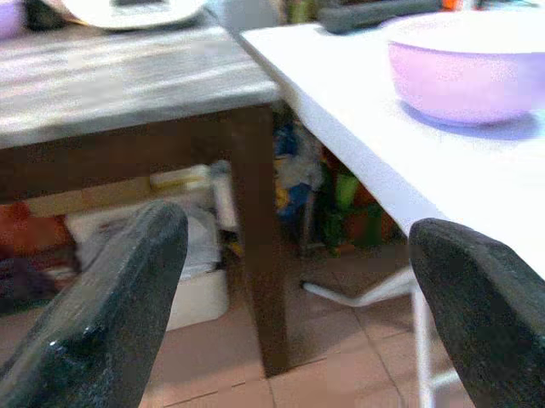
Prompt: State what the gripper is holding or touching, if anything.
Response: The gripper isn't holding or touching anything.

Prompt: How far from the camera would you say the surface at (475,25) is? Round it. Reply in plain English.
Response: The camera is separated from the surface at (475,25) by 12 inches.

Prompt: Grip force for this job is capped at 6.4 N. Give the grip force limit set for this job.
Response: 6.4 N

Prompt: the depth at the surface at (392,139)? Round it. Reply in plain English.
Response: The camera sees the surface at (392,139) at a depth of 11 inches.

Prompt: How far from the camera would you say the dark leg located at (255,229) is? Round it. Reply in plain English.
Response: The camera is separated from the dark leg located at (255,229) by 20 inches.

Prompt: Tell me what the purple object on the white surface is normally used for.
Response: It is a bowl, normally used for holding or mixing food or other items.

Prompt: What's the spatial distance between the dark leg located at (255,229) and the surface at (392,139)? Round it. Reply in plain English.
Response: The surface at (392,139) lies at a distance from the dark leg located at (255,229) of about 11 inches.

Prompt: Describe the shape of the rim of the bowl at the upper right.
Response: The bowl's rim is round.

